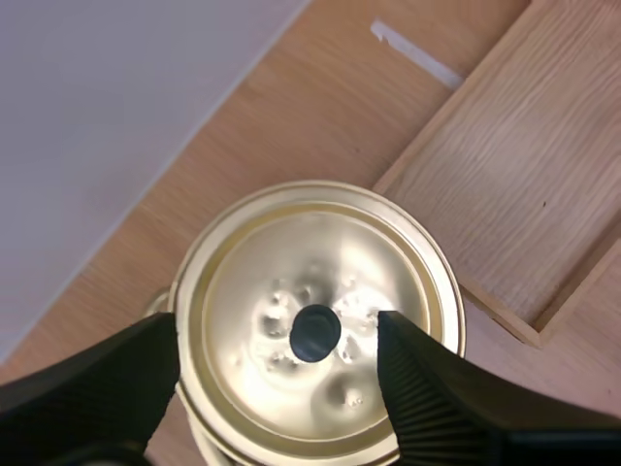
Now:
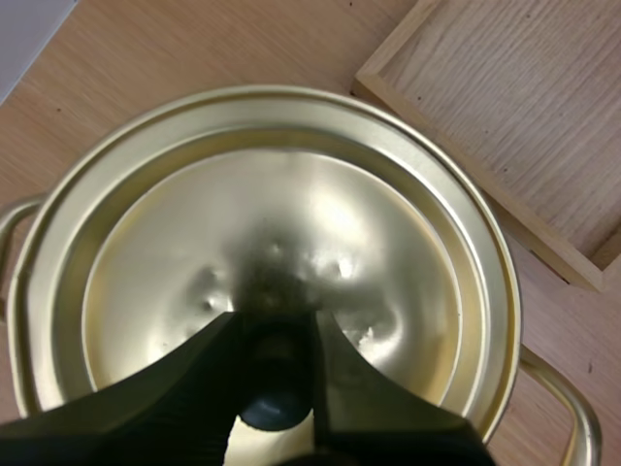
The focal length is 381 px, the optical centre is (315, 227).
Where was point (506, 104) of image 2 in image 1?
[465, 216]
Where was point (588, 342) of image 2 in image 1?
[541, 387]
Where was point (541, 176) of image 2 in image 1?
[494, 265]
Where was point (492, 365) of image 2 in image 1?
hidden
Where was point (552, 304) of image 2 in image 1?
[511, 358]
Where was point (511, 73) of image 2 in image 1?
[466, 195]
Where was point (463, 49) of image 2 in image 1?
[432, 180]
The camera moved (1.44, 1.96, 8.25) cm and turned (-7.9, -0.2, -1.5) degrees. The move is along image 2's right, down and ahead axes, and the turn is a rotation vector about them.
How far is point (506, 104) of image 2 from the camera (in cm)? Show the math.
Match in image 1: (465, 216)
Lens distortion: small
With the camera's turn undone = (465, 216) rotated by (7.9, 0.2, 1.5) degrees = (469, 167)
Shift in y = 167 - 104 = 63 px
Pixels from centre = 167 - 227 = -60 px
Depth = (focal length * move down - pixels from centre * move ahead) / shift = (381 * 1.96 - (-60) * 8.25) / 63 = (746.76 - (-495)) / 63 = 1241.76 / 63 = 19.7 cm
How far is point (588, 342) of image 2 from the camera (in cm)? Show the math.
Match in image 1: (541, 387)
Lens distortion: small
With the camera's turn undone = (541, 387) rotated by (7.9, 0.2, 1.5) degrees = (529, 334)
Shift in x = 529 - 588 = -59 px
Pixels from centre = 529 - 315 = 214 px
Depth = (focal length * move right - pixels from centre * move ahead) / shift = (381 * 1.44 - 214 * 8.25) / (-59) = (548.64 - 1765.5) / (-59) = -1216.86 / (-59) = 20.6 cm
